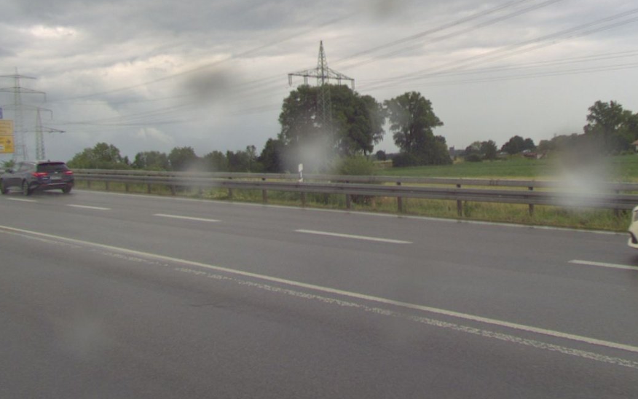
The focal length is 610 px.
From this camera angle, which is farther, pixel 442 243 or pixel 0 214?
pixel 0 214

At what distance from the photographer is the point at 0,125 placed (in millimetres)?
47668

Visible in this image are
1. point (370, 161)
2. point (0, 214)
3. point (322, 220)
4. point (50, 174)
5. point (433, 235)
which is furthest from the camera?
point (370, 161)

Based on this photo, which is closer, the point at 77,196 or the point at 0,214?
the point at 0,214

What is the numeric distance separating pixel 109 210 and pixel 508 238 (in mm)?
13082

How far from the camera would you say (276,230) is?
13183 millimetres

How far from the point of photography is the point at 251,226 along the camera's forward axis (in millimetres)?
14180

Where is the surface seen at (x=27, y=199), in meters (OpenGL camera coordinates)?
(-12.00, 0.04, -26.40)

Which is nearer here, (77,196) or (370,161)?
(77,196)

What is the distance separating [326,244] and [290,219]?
184 inches

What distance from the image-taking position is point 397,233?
1208 centimetres

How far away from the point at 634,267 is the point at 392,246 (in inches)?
152

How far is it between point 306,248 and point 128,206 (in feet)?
39.7

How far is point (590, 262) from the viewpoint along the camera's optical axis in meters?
8.43

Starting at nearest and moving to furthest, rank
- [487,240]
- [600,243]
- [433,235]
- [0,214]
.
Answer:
[600,243] → [487,240] → [433,235] → [0,214]

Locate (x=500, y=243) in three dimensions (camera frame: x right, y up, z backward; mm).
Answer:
(3146, -744, -10465)

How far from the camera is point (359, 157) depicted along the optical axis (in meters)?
61.0

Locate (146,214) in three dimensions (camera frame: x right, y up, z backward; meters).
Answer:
(-4.82, -0.40, -17.73)

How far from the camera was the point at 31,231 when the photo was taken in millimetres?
14254

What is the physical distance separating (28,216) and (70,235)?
5916mm

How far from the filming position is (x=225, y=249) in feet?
35.5

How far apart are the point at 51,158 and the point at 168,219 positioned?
11518 mm

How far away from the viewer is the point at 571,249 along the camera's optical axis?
963 cm
